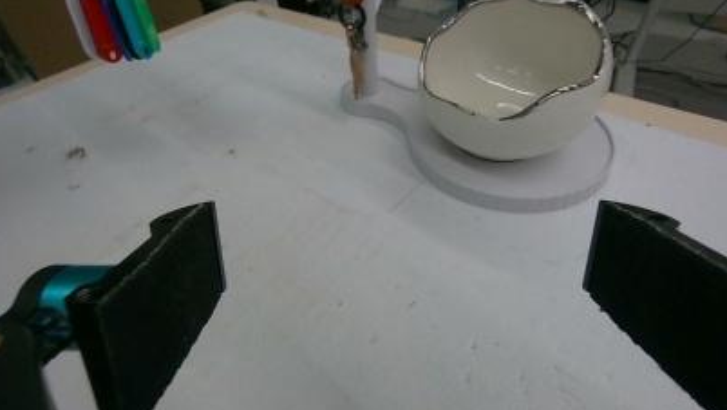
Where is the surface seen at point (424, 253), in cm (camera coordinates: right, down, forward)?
(4.1, 3.3, 26.8)

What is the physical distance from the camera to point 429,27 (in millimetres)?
2104

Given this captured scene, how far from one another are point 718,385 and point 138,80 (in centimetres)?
56.4

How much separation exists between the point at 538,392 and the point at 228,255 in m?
0.21

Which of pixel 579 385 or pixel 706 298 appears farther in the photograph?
pixel 579 385

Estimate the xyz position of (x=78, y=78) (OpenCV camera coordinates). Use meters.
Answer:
(-0.365, -0.162, 0.496)

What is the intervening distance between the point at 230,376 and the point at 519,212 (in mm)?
220

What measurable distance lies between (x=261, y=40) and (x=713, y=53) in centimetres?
209.5

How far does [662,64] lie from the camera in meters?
1.68

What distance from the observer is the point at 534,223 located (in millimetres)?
281

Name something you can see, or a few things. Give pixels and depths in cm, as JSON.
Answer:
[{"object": "bowl", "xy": [514, 82], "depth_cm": 33.6}, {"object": "key tags", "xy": [114, 20], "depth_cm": 25.4}]

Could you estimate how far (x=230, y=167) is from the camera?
348mm

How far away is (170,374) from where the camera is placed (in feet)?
0.23

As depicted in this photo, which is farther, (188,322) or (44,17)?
(44,17)

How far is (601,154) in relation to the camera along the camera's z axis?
30.9 cm

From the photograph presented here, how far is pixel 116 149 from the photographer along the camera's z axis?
14.88 inches

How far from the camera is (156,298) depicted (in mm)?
67

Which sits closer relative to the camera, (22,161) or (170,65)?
(22,161)
